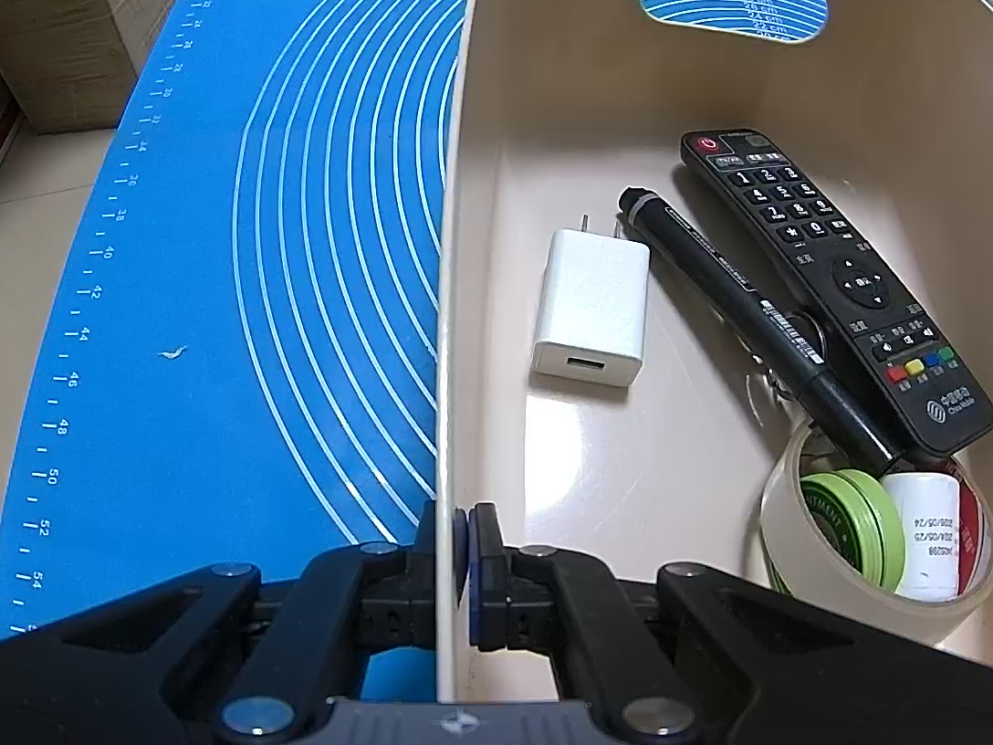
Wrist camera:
[request] From the camera's viewpoint, would 'go right of the white bottle seen at (925, 535)' be a good hint for finding the white charger?
A) yes
B) no
[reply] B
[request] From the middle of the image, which direction, right or left, should a sideways sweep go so that it reaches the border having never met the black remote?
A) right
B) left
[reply] B
[request] Would lifting the black remote straight up in the picture leave it on the right side of the image?
A) yes
B) no
[reply] A
